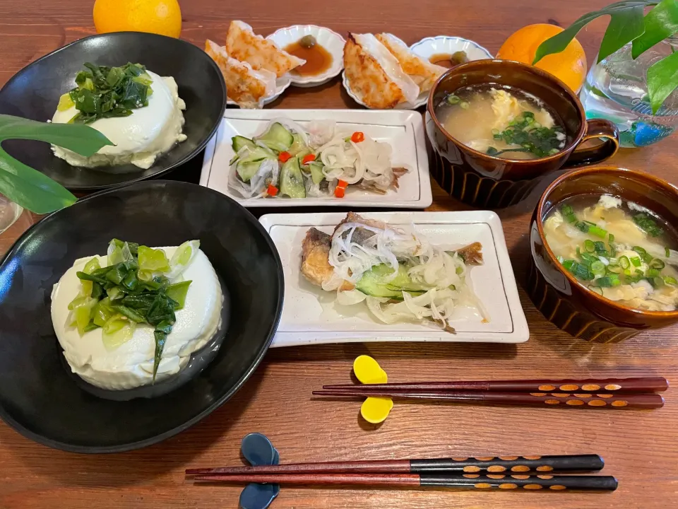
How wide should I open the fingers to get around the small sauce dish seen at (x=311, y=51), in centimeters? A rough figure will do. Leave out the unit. 7
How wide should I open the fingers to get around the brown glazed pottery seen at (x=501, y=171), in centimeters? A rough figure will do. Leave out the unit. 12
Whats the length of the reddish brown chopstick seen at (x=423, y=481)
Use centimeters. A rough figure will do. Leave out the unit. 22
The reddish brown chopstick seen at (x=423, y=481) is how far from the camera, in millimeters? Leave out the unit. 293
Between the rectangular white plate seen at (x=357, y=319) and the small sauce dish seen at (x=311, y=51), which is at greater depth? small sauce dish
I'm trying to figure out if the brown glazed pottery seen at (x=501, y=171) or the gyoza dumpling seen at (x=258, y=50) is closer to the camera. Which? brown glazed pottery
